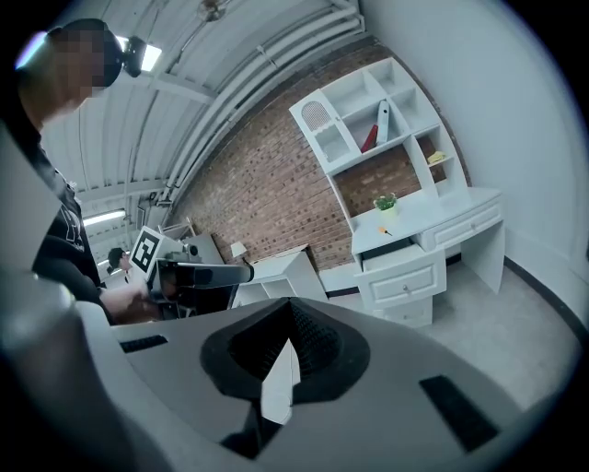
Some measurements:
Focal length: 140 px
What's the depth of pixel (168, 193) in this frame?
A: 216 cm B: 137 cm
A: 216 cm
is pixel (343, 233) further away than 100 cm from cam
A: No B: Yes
B: Yes
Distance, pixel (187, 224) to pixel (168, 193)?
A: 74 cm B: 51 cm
A: 74 cm
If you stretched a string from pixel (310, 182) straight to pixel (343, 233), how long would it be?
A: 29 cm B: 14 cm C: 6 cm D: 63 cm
D: 63 cm
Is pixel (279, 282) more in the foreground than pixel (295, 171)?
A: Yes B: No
A: Yes
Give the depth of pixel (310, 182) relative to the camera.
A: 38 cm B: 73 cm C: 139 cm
C: 139 cm
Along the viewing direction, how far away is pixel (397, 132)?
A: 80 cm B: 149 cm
A: 80 cm
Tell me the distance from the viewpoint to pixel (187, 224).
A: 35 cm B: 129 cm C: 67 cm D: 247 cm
D: 247 cm
